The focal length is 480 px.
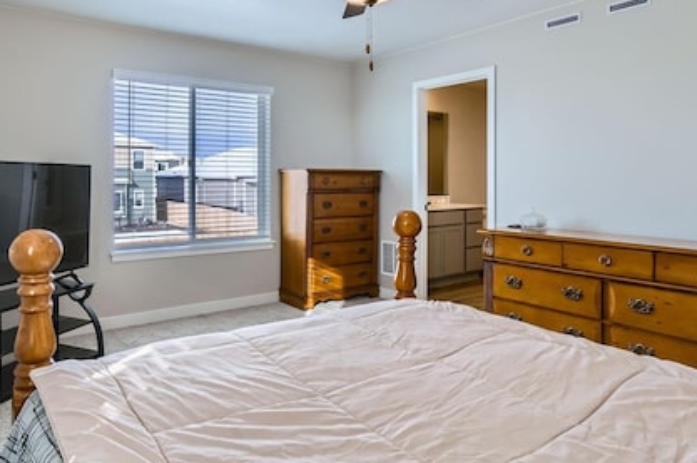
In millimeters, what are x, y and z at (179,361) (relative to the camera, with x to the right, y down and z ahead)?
(-507, 385, 1406)

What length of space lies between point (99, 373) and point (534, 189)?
3.62 metres

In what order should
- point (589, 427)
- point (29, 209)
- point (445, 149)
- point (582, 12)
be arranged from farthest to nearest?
point (445, 149), point (582, 12), point (29, 209), point (589, 427)

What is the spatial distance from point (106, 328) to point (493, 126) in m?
3.74

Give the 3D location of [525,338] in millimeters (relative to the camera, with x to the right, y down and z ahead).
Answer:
(576, 349, 1771)

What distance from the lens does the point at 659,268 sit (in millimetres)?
3030

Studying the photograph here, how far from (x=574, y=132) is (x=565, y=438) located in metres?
3.17

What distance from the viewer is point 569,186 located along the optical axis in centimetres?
391

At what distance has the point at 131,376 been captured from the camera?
1.28 meters

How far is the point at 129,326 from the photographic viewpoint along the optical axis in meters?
3.99

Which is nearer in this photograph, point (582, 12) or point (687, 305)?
point (687, 305)

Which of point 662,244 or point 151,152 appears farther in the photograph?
point 151,152

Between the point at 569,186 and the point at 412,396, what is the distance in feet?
10.2

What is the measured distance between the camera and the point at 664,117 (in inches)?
134

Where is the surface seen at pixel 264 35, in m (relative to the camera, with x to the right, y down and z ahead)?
(-0.78, -1.81, 4.21)

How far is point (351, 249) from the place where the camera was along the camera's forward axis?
5.09 metres

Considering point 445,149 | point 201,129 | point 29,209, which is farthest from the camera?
point 445,149

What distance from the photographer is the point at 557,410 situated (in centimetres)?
129

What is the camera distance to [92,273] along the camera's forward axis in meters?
3.79

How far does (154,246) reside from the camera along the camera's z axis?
4151 mm

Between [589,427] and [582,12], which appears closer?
[589,427]

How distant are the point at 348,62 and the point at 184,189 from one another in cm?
244

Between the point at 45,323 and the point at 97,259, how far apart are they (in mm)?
2737
